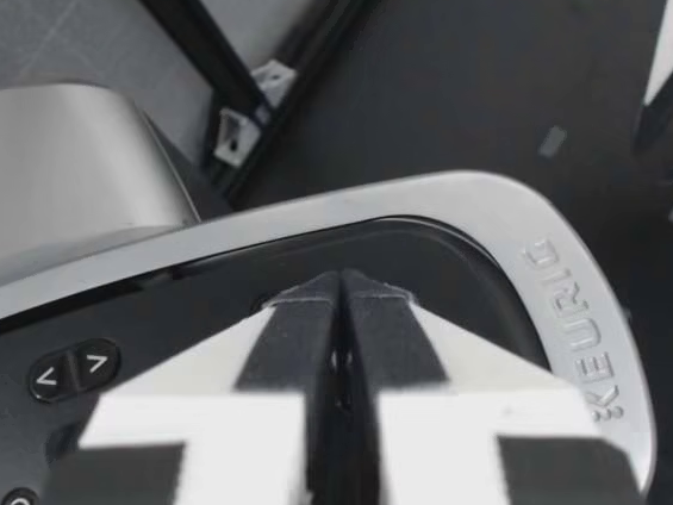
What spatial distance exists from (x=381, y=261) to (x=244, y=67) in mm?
286

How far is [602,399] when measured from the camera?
0.167 metres

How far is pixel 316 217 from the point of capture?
0.582 ft

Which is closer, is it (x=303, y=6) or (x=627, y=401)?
(x=627, y=401)

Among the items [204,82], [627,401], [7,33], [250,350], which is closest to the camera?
[250,350]

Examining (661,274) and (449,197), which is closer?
(449,197)

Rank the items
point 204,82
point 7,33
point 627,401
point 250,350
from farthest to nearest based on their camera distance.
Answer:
point 204,82
point 7,33
point 627,401
point 250,350

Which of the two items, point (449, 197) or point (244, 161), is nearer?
point (449, 197)

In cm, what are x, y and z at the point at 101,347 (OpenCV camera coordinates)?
(-5.2, 2.1, 17.1)

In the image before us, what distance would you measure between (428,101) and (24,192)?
1.077 ft

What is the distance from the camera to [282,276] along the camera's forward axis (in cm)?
17.2

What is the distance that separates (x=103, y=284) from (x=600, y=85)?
14.76 inches

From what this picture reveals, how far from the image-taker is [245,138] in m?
0.486

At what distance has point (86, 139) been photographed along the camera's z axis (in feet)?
0.699

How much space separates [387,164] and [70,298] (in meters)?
0.331

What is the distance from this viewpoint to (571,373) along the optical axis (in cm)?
16.9

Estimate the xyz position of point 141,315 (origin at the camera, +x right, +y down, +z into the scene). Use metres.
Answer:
(-0.044, 0.014, 0.172)

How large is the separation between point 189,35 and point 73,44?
0.059 m

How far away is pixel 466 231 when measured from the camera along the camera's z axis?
176 millimetres

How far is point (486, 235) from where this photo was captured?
0.579ft

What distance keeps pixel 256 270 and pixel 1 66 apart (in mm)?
216

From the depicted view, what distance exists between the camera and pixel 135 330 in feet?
0.562

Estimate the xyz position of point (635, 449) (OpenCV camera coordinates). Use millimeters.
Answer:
(66, 43, 165)
